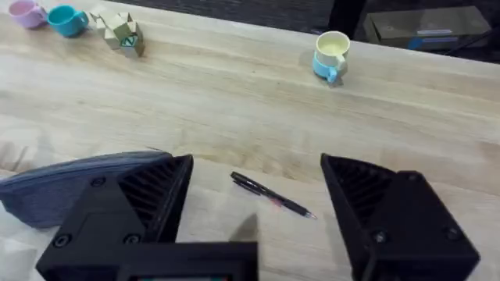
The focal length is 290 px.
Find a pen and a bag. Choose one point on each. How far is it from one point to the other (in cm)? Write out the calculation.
Pen: pixel (273, 196), depth: about 43.2 cm
Bag: pixel (71, 183), depth: about 37.1 cm
Offset in the image plane: about 26.7 cm
Depth offset = 43.2 - 37.1 = 6.1 cm
Straight-line distance = sqrt(offset in the image plane^2 + depth offset^2) = sqrt(26.7^2 + 6.1^2) = 27.4 cm
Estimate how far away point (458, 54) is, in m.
1.665
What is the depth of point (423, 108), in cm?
50.4
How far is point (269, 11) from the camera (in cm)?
182.5
